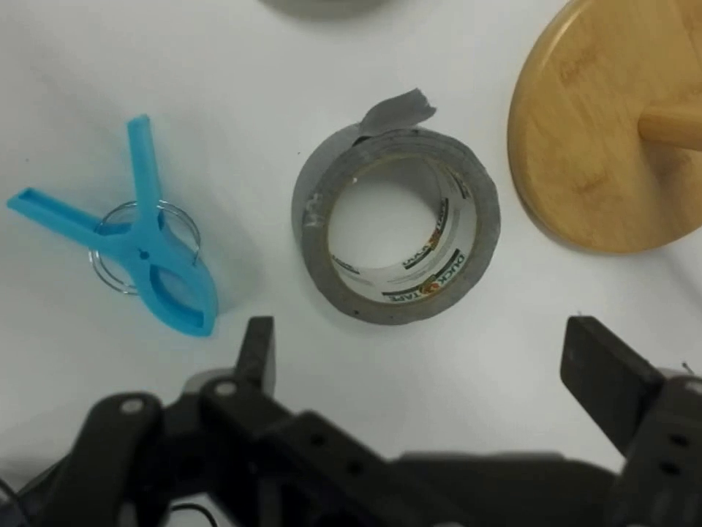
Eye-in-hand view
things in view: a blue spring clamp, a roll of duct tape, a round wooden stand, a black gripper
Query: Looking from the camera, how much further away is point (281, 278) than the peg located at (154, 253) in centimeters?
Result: 5 centimeters
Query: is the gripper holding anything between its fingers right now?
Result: no, there's nothing held between its fingers.
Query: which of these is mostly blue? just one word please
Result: clamp
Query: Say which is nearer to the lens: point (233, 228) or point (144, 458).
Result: point (144, 458)
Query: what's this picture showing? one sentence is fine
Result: a black gripper is over a white surface with a blue plastic clamp, a roll of grey duct tape and a round wooden base with a post.
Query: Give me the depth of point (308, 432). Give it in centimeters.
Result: 9 centimeters
